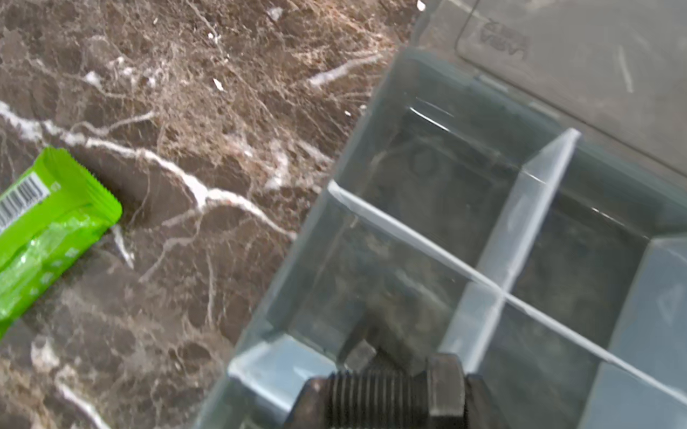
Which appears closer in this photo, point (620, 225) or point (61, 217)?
point (620, 225)

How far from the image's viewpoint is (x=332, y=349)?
0.183 meters

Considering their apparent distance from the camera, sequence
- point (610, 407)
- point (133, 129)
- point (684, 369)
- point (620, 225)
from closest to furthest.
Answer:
point (684, 369) < point (610, 407) < point (620, 225) < point (133, 129)

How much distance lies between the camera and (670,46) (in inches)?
6.87

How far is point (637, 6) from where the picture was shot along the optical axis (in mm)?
179

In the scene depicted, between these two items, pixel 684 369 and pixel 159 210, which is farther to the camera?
pixel 159 210

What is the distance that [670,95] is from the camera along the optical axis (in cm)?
17.2

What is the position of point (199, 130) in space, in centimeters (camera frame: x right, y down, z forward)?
(-7.6, -4.3, 20.8)

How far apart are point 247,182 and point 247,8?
0.313ft

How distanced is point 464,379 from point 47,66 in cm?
26.2

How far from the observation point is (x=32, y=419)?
203 millimetres

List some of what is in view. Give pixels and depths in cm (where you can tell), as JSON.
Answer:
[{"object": "grey organizer box", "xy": [365, 133]}, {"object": "black screw", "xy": [391, 402], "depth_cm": 8.6}]

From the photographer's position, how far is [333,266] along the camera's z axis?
7.33 inches

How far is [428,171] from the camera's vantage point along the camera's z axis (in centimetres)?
18.5

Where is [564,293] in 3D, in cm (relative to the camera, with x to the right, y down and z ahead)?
(11.1, 3.7, 16.9)

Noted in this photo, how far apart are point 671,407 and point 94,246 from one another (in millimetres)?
262

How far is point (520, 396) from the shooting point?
168mm

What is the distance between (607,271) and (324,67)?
179mm
